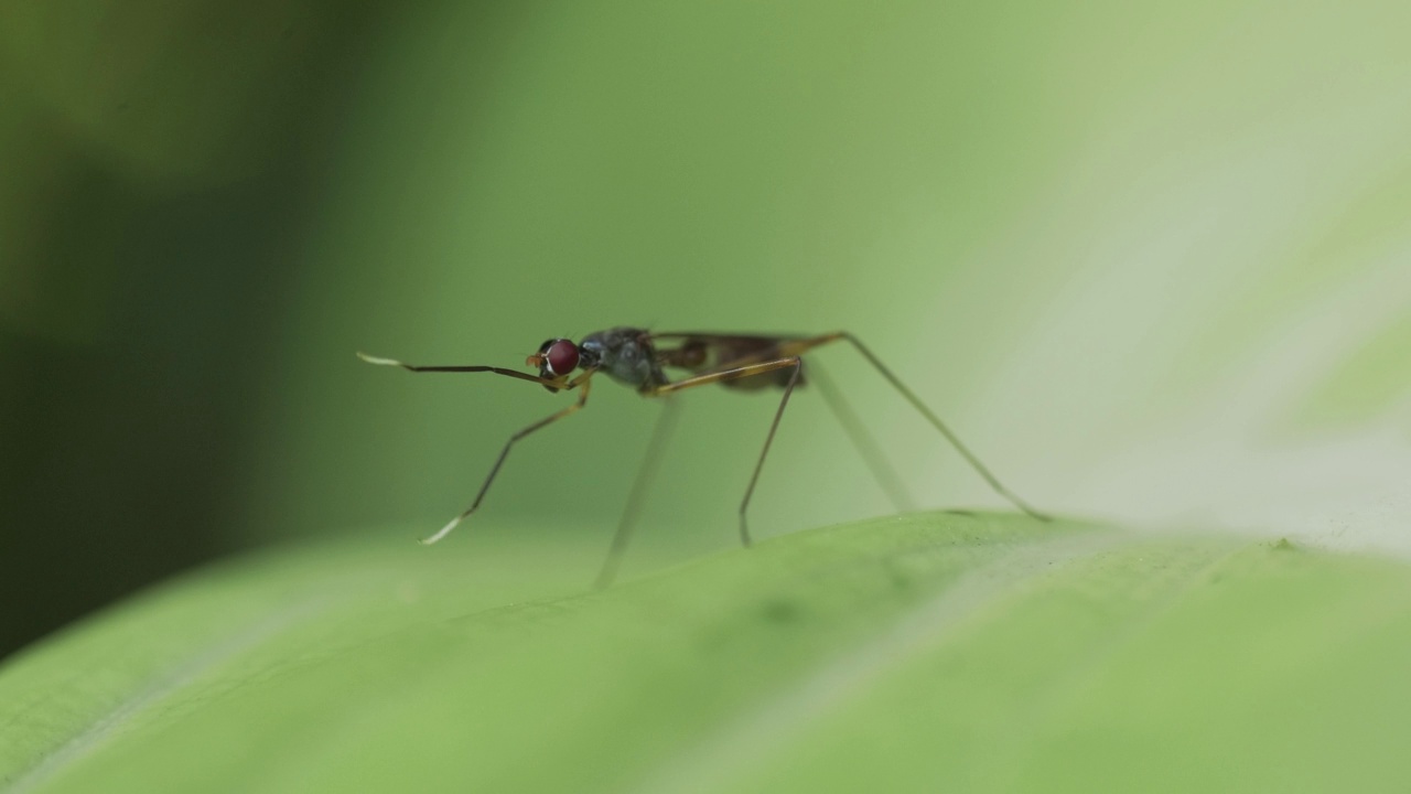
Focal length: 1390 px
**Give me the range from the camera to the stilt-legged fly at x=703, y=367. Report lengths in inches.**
The depth is 1.4 in.

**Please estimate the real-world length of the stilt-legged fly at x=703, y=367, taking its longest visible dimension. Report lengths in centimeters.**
Looks like 1.7 cm.

